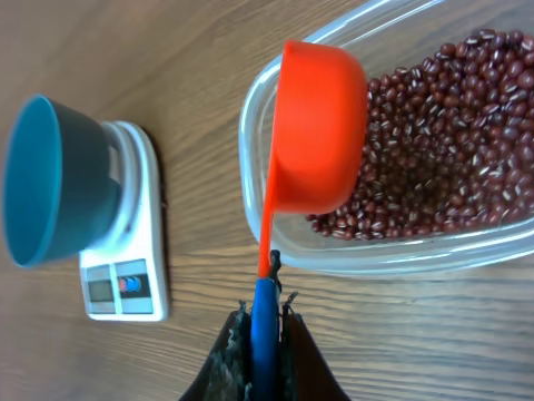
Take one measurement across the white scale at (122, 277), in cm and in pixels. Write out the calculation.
True size: about 21.1 cm
Edges: (112, 121), (126, 320)
Size in the image = sqrt((126 - 112)^2 + (320 - 121)^2) = 199 px
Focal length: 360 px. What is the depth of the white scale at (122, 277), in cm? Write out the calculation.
Distance = focal length * true size / size in the image = 360 * 21.1 / 199 = 38.2 cm
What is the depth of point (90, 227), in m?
0.337
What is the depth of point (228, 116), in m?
0.327
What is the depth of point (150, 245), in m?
0.353
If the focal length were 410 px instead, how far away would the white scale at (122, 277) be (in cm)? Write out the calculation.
Distance = focal length * true size / size in the image = 410 * 21.1 / 199 = 43.5 cm
